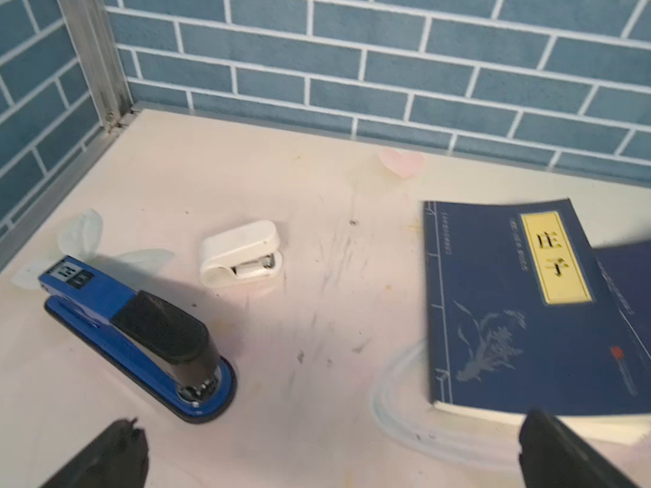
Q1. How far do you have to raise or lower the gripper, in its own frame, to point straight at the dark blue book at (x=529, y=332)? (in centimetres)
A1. The up/down offset of the dark blue book at (x=529, y=332) from the tool axis, in the gripper frame, is 12.2 centimetres down.

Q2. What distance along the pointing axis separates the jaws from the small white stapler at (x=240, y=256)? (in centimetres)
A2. Still 18.7 centimetres.

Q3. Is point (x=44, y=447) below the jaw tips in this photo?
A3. Yes.

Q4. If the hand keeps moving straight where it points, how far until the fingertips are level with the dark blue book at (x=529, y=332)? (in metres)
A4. About 0.151 metres.

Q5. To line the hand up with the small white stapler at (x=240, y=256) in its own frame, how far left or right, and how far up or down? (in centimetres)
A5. Shift 6.9 centimetres to the left and 8.6 centimetres down.

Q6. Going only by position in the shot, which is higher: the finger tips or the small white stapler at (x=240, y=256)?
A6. In the shot, the small white stapler at (x=240, y=256) appears higher than the finger tips.

